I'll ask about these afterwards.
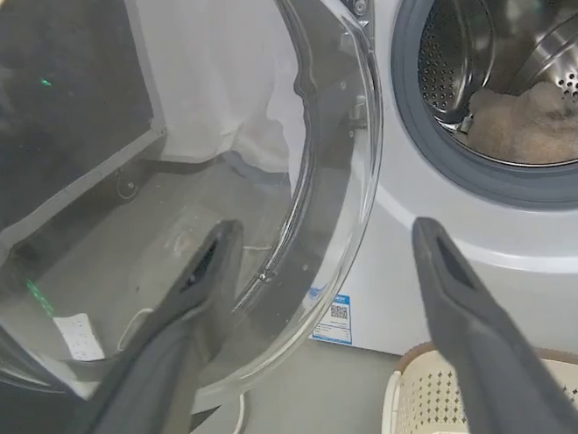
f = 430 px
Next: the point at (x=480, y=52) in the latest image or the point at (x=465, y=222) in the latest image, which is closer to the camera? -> point at (x=465, y=222) in the latest image
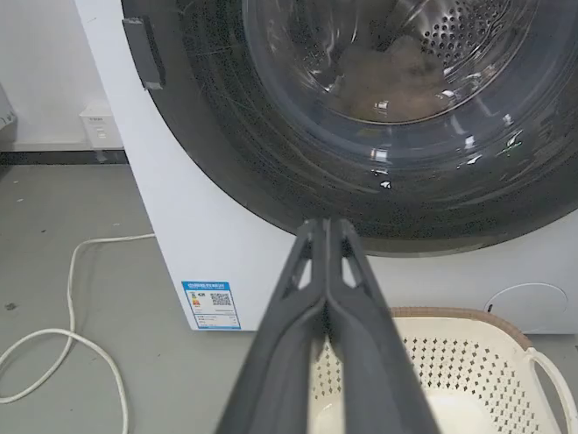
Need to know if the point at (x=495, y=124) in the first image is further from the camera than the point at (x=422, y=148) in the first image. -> Yes.
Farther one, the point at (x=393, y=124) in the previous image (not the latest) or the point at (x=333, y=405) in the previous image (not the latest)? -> point at (x=333, y=405) in the previous image (not the latest)
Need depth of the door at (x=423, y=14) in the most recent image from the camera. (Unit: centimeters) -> 39.6
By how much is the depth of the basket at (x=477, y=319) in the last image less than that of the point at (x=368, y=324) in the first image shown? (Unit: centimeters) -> 14.9
